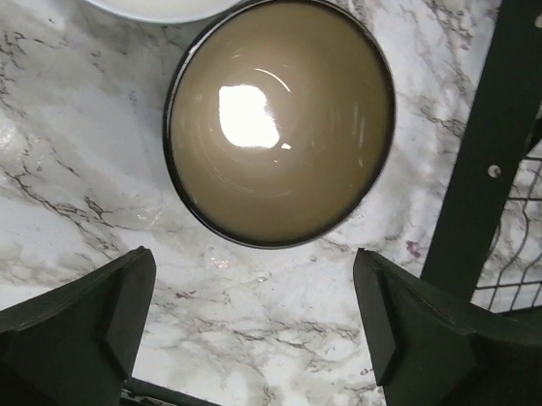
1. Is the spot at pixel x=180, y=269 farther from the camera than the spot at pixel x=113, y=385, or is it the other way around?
spot at pixel x=180, y=269
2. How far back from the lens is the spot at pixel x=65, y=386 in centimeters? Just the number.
8.4
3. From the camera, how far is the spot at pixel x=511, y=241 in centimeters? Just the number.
39.4
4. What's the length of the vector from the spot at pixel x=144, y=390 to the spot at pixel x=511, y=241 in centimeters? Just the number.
38.0
